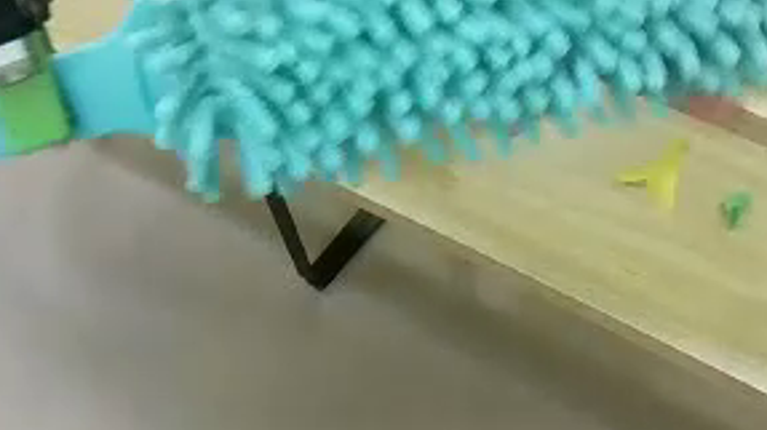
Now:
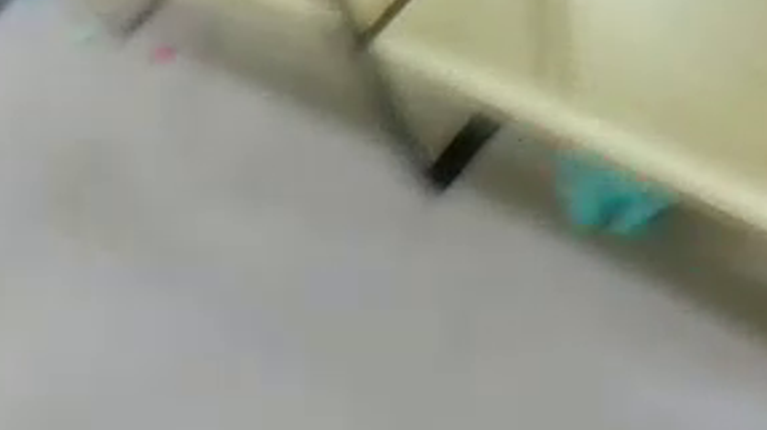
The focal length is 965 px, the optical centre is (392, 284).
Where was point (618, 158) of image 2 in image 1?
[494, 263]
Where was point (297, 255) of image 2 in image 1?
[183, 346]
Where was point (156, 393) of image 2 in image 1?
out of view
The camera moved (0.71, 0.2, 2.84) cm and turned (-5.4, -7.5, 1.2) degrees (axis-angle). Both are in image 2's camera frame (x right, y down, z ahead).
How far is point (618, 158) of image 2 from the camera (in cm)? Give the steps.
In image 1: (494, 263)
Lens distortion: small
Without the rotation = (494, 263) rotated by (5.4, 7.5, -1.2) degrees = (624, 166)
Parallax in y = 166 - 158 = 8 px, too small to triangulate
Depth by eye ≈ 49.4 cm
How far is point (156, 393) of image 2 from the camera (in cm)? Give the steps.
In image 1: out of view, so can't triangulate
Depth by eye ≈ 69.3 cm
